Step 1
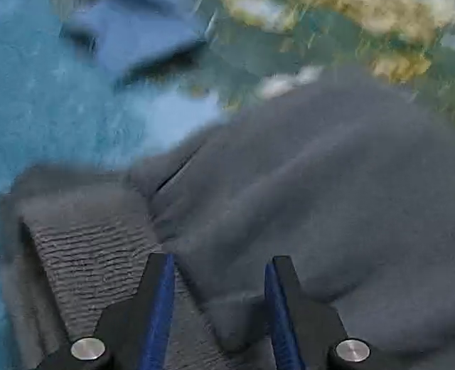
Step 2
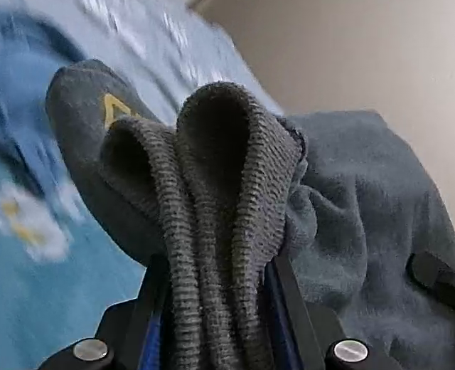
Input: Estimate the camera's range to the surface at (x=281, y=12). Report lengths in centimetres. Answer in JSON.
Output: {"estimate_cm": 312.1}
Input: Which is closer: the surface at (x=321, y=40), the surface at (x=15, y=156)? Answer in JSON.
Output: {"estimate": "surface at (x=15, y=156)"}
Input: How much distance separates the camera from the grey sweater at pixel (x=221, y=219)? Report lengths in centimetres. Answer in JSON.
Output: {"estimate_cm": 11.8}
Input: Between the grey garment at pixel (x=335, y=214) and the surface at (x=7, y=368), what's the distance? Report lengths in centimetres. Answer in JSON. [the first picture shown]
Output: {"estimate_cm": 14.5}
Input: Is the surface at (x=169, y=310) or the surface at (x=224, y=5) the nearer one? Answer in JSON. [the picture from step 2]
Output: {"estimate": "surface at (x=169, y=310)"}
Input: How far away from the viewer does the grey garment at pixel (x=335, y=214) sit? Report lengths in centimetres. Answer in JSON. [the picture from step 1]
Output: {"estimate_cm": 16.5}
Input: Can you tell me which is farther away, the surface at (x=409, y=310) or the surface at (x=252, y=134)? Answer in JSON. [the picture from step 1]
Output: {"estimate": "surface at (x=252, y=134)"}
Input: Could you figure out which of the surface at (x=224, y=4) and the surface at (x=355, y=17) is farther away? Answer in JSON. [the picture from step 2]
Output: {"estimate": "surface at (x=224, y=4)"}
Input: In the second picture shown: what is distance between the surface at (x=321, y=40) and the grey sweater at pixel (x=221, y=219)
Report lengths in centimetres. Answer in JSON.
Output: {"estimate_cm": 300.2}
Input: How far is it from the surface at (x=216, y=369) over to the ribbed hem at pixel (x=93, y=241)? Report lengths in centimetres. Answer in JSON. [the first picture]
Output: {"estimate_cm": 5.7}
